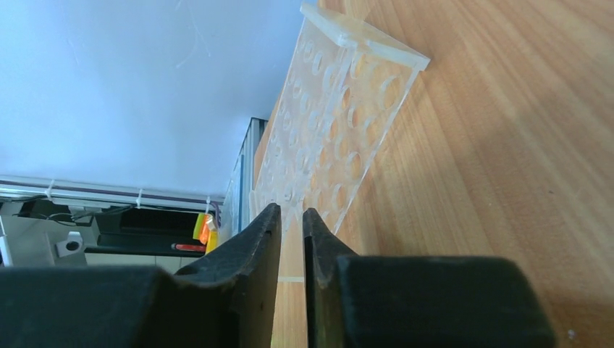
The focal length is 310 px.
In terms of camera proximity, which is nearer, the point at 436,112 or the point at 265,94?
the point at 436,112

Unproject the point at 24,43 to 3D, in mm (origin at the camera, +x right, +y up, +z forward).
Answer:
(-326, 150, 359)

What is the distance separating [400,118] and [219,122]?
41.0cm

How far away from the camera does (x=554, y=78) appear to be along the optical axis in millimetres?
73

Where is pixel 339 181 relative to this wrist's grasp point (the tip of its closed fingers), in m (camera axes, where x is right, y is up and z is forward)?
(0.025, 0.013, 0.020)

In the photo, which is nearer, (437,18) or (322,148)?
(437,18)

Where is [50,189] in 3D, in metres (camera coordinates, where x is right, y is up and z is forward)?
(-0.487, -0.033, 0.591)

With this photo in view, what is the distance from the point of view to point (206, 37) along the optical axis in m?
0.365

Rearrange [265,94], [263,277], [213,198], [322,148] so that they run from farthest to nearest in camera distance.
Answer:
[213,198]
[265,94]
[322,148]
[263,277]

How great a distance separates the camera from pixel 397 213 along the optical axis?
0.397 ft

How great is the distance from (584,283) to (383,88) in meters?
0.102

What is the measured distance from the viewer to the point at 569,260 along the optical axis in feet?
0.213

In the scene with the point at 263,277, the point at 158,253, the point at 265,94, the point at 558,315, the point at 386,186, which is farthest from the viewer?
the point at 158,253

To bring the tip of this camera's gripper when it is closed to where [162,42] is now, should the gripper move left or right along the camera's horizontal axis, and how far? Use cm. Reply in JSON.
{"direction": "left", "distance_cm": 16.2}

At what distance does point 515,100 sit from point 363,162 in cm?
7.7

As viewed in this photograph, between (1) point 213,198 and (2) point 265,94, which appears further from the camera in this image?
(1) point 213,198

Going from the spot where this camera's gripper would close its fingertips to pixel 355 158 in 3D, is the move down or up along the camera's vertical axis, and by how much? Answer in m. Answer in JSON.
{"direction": "up", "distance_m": 0.025}

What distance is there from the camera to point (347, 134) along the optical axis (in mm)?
167

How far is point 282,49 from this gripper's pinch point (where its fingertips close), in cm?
29.3

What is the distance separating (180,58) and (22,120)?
28.9 cm

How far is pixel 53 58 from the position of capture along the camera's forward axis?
37.9 centimetres

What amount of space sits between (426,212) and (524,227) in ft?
0.112

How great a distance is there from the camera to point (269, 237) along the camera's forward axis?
0.102 metres

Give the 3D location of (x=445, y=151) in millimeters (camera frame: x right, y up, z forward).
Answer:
(47, 7, 102)

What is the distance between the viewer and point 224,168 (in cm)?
60.6

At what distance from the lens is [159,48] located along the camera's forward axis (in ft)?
1.229
